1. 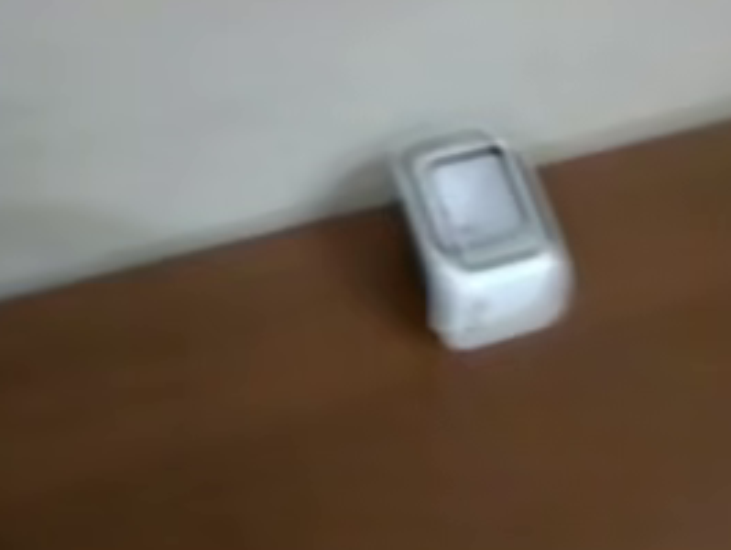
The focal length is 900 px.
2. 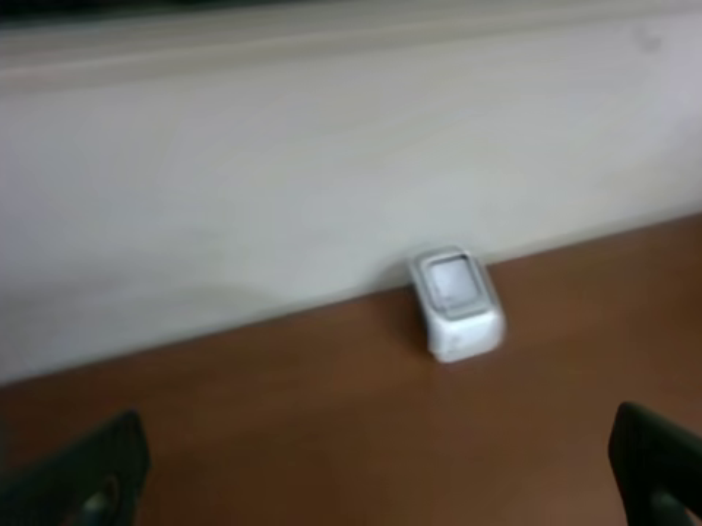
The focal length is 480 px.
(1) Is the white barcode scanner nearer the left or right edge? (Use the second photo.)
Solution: Right
